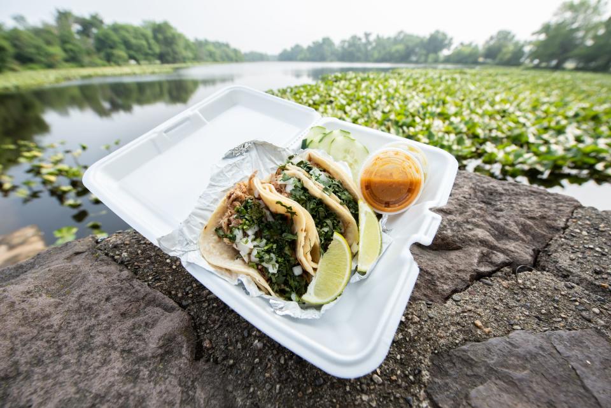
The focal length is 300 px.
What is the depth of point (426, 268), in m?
0.301
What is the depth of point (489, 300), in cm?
27.4
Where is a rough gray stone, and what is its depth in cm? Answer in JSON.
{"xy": [486, 232], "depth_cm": 33.3}
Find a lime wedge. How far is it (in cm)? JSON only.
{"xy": [331, 273], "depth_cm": 23.5}
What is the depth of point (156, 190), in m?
0.299
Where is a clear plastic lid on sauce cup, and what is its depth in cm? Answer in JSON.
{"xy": [391, 180], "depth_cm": 28.2}
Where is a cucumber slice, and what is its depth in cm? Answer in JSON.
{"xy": [349, 153], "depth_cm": 33.4}
